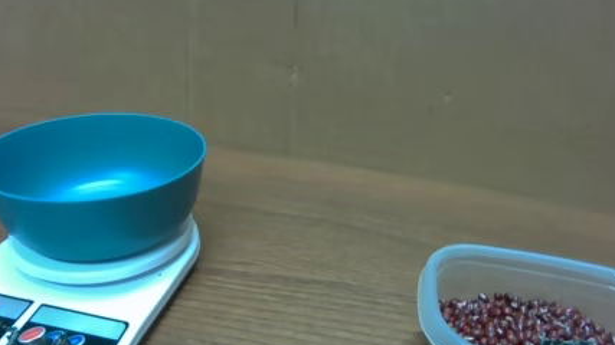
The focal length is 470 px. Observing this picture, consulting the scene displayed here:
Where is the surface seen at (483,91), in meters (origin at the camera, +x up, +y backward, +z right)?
(0.095, -0.556, 0.207)

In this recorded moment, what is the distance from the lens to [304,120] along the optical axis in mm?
621

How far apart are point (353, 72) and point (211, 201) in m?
0.235

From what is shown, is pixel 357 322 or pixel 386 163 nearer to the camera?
pixel 357 322

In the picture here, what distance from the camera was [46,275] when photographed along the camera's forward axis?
328mm

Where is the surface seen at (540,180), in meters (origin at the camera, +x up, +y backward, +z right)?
(-0.010, -0.578, 0.289)

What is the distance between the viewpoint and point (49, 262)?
1.087 feet

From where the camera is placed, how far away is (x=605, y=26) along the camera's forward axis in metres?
0.502

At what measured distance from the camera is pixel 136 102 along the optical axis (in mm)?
671

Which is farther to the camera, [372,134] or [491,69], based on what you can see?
[372,134]

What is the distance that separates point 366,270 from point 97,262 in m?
0.224

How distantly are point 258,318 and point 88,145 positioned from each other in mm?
225

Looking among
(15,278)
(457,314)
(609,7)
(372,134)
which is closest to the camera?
(457,314)

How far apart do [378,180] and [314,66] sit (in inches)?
6.45

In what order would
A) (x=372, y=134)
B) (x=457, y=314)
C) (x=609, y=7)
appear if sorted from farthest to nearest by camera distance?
(x=372, y=134) > (x=609, y=7) > (x=457, y=314)

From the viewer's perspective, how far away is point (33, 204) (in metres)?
0.291

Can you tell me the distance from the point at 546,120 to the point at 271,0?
35.6 cm

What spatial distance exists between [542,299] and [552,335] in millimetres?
37

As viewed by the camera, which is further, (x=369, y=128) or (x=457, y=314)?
(x=369, y=128)

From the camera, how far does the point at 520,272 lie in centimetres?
32.5

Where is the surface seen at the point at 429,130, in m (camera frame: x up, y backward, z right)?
(0.053, -0.587, 0.153)

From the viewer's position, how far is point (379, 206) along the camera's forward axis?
53.4 cm

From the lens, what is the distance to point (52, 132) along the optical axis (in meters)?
0.409
